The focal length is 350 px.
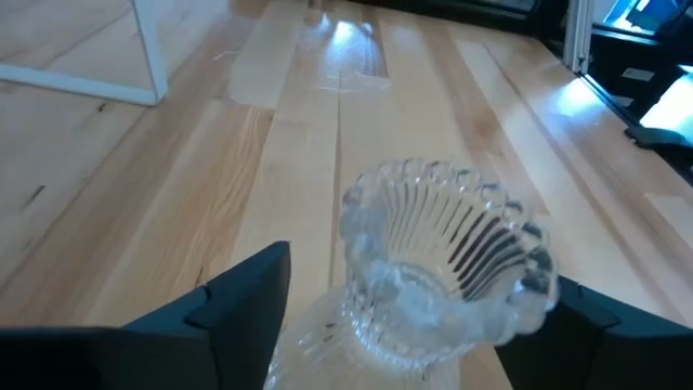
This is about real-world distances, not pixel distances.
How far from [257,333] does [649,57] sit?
2.299ft

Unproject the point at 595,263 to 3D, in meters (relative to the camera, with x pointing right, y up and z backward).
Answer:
(0.136, -0.036, -0.192)

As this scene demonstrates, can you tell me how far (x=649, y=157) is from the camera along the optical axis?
11.68 inches

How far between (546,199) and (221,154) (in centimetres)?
20.7

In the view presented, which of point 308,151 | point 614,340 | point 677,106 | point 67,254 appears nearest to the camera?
point 614,340

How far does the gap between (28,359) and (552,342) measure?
0.08 m

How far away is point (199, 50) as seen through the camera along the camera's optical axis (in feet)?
0.99

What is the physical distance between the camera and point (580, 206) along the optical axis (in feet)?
0.75

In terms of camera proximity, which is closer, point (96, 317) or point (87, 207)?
point (96, 317)

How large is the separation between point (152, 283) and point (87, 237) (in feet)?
0.13

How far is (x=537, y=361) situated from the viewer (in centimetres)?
7.4

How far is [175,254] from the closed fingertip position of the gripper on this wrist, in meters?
0.10

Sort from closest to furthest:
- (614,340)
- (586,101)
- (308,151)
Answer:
(614,340)
(308,151)
(586,101)

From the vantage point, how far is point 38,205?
16.0 centimetres

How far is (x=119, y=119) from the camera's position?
21.6 cm

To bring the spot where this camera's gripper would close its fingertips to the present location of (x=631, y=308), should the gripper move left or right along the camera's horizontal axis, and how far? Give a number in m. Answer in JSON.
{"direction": "right", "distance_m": 0.043}

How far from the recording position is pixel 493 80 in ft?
1.19

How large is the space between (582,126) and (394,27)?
0.812ft

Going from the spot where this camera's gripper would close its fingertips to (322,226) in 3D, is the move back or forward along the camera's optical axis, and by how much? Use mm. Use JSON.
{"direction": "forward", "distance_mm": 70}

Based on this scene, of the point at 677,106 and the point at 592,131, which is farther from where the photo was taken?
the point at 677,106

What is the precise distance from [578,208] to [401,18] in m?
0.36

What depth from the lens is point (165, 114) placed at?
8.96 inches

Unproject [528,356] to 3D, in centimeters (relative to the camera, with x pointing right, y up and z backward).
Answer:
(4.0, -3.5, -7.7)

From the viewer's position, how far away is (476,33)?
485mm

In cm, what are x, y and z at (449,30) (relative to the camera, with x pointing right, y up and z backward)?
(13.6, 22.6, -46.8)

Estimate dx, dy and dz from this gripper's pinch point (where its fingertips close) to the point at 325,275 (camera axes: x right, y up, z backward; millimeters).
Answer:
(-21, -15, -49)

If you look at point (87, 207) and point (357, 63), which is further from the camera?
point (357, 63)
